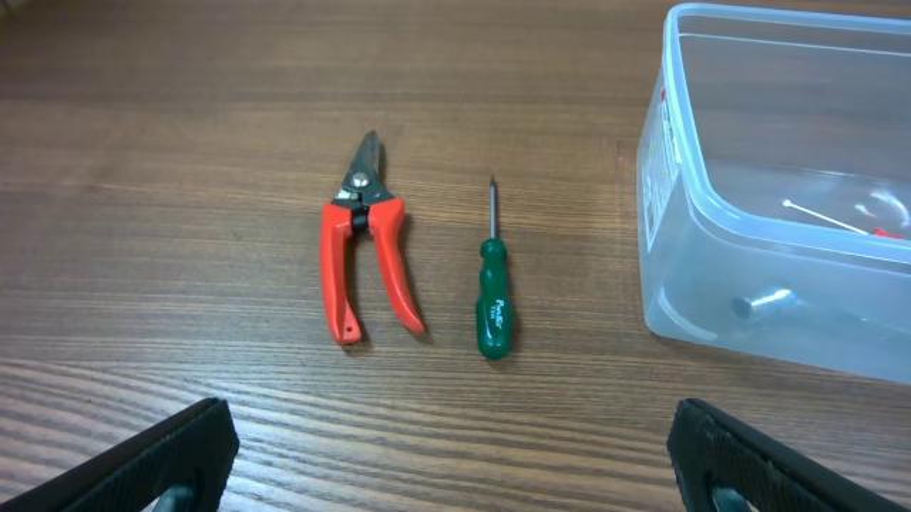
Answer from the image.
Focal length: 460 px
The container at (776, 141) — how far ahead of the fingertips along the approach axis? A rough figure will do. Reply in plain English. 10 inches ahead.
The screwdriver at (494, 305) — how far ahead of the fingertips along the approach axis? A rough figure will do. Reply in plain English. 5 inches ahead.
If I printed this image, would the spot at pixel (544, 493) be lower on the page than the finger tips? Yes.
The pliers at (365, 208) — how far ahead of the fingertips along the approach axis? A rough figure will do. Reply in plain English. 8 inches ahead.
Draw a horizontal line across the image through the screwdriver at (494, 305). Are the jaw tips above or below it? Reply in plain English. The jaw tips appear below the screwdriver at (494, 305) in the image.
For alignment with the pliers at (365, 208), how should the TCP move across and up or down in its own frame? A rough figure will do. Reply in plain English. In the gripper frame, pointing the fingers straight at the pliers at (365, 208) calls for a shift of 2 inches to the left and 1 inch down.
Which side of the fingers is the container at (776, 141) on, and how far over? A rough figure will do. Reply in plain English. Close to 9 inches to the right.
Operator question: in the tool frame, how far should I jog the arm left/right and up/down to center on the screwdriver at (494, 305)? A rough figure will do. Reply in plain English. It's 1 inch to the right and 2 inches down in the gripper's frame.
